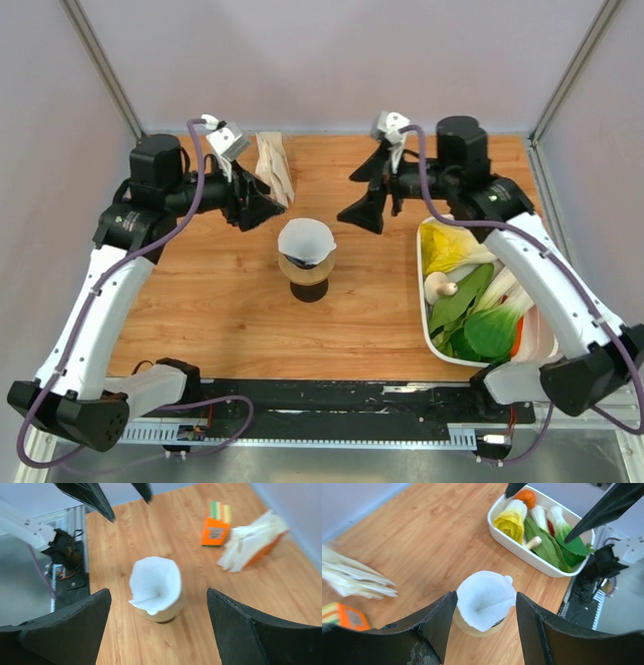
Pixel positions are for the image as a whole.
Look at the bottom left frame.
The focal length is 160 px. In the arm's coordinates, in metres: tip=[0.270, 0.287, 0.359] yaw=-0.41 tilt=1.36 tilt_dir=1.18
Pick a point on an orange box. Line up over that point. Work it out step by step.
Orange box: pixel (216, 524)
Spot straight below the gripper: (166, 636)
Gap right in the picture ~ 0.152 m
Gap up in the picture ~ 0.288 m
Picture right, in the arm's axes = (cos(yaw), sin(yaw)) = (cos(-0.41), sin(-0.41)) = (0.917, -0.399)
Picture up, in the arm's axes = (-sin(yaw), cos(yaw)) = (0.399, 0.917)
Move = gap right * picture right + gap up * picture up = 0.152 * (0.917, -0.399) + 0.288 * (0.399, 0.917) = (0.254, 0.203) m
New position = tip + move = (0.270, 0.287) + (0.254, 0.203) = (0.524, 0.490) m
Distance to move = sqrt(0.254**2 + 0.203**2) = 0.325 m
Lined up to begin with (within 0.02 m)? 0.325 >= 0.02, so no
